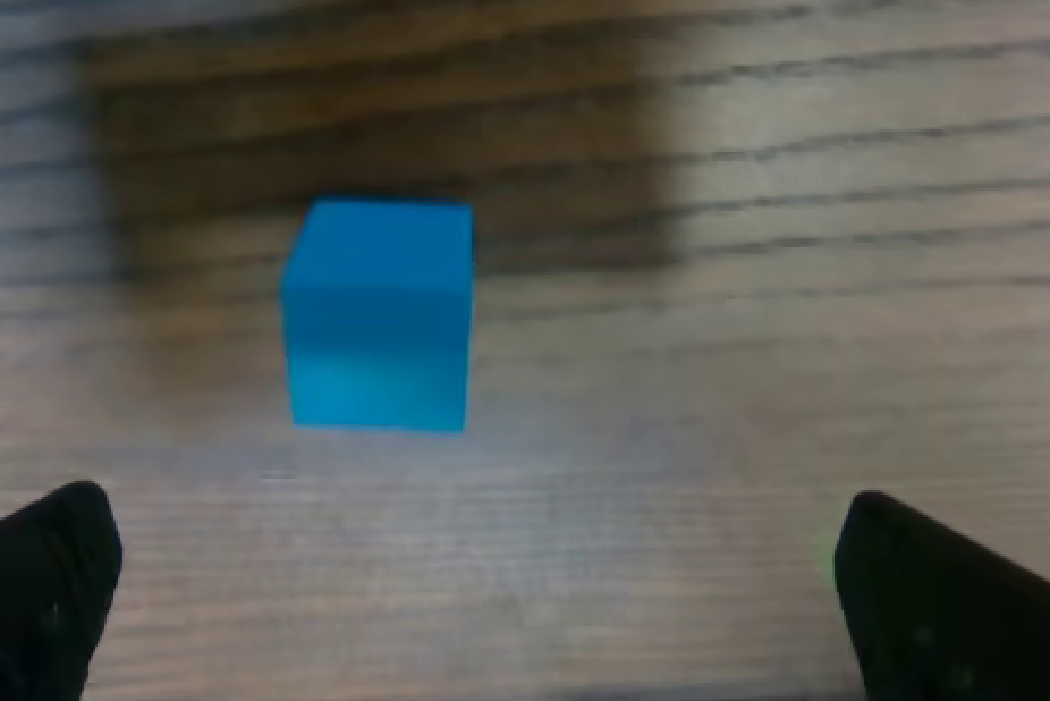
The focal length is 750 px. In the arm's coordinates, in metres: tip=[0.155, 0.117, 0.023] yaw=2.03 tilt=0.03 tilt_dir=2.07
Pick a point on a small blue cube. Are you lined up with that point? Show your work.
Small blue cube: pixel (377, 271)
Spot straight below the gripper: (472, 354)
Error right in the image ≈ -0.014 m
Error up in the image ≈ 0.028 m
Image right, in the arm's axes = (cos(yaw), sin(yaw)) = (cos(2.03), sin(2.03)) = (-0.443, 0.896)
Image up, in the arm's axes = (-sin(yaw), cos(yaw)) = (-0.896, -0.443)
Move = error right × image right + error up × image up = -0.014 × (-0.443, 0.896) + 0.028 × (-0.896, -0.443) = (-0.019, -0.025) m
New position = tip + move = (0.155, 0.117) + (-0.019, -0.025) = (0.136, 0.092) m
Distance to move = √((-0.019)² + (-0.025)²) = 0.031 m
Lined up (within 0.02 m)? 0.031 ≥ 0.02, so no
